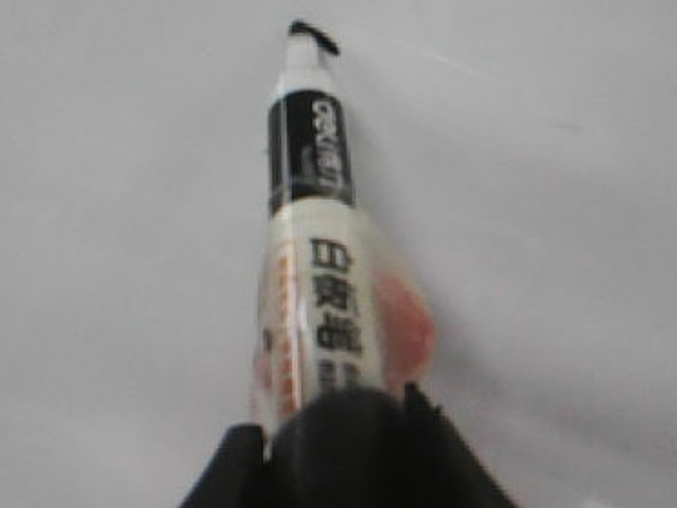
Would you say the spot at pixel 278,193 is behind the spot at pixel 196,472, depth-wise, from the camera's view? -> No
Guess how far the spot at pixel 345,193 is from the lens. -> 15.1 cm
distance camera the spot at pixel 186,131 -> 23.3 cm
How far into the scene is the spot at pixel 650,258, counting from the camera? -> 17.9 cm
The spot at pixel 115,343 or the spot at pixel 447,447: which one is nearer the camera? -> The spot at pixel 447,447
How far is the spot at pixel 196,472 located from the spot at pixel 278,193? -> 12.0 cm
